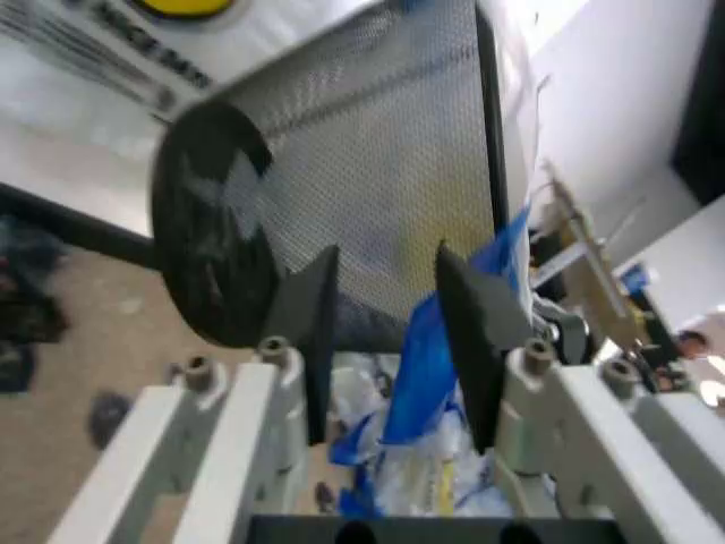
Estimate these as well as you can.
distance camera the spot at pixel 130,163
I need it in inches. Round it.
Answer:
around 16 in
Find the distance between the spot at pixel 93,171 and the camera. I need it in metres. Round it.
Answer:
around 0.39 m
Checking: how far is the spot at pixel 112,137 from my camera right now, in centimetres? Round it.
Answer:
around 38 cm
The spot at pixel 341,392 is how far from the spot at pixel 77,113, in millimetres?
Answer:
around 622 mm
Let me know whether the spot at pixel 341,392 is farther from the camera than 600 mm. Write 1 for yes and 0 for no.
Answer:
1
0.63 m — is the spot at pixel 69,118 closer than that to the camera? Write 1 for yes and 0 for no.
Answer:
1
